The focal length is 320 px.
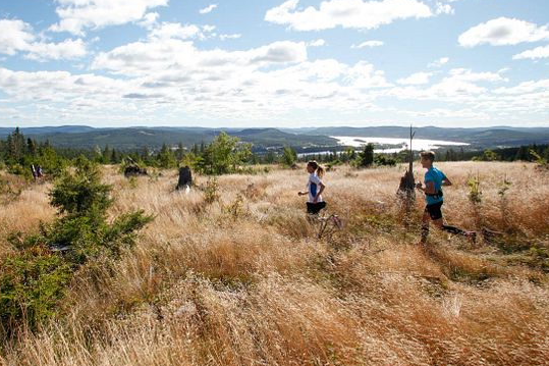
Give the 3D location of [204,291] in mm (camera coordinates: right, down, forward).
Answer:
(-924, 1392, 4031)

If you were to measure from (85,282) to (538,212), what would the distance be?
10.2 meters

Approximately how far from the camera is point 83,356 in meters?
2.79

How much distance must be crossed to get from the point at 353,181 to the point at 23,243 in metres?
14.8

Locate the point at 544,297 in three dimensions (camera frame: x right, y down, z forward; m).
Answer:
(2.83, 1.21, 3.73)

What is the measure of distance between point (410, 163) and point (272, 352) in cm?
1110

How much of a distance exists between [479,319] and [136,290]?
4058mm

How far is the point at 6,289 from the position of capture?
3441 millimetres

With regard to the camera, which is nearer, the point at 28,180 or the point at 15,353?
the point at 15,353

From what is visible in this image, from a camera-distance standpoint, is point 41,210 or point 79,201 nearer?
point 79,201

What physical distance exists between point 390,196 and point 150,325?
985cm

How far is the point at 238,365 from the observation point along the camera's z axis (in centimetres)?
274

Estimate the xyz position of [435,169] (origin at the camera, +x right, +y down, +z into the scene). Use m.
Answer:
(3.60, -0.30, 7.66)

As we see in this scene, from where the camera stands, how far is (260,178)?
882 inches

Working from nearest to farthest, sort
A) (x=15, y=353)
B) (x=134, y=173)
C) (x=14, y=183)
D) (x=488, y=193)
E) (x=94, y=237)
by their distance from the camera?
(x=15, y=353), (x=94, y=237), (x=488, y=193), (x=14, y=183), (x=134, y=173)

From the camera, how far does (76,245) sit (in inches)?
201

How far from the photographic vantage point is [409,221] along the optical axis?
9.16 metres

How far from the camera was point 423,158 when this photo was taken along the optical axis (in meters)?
7.81

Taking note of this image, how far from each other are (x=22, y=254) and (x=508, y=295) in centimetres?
625

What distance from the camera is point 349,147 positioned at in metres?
35.0

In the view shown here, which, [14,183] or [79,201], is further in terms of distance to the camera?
[14,183]

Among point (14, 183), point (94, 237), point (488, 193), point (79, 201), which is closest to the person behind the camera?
point (94, 237)

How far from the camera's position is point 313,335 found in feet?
10.2
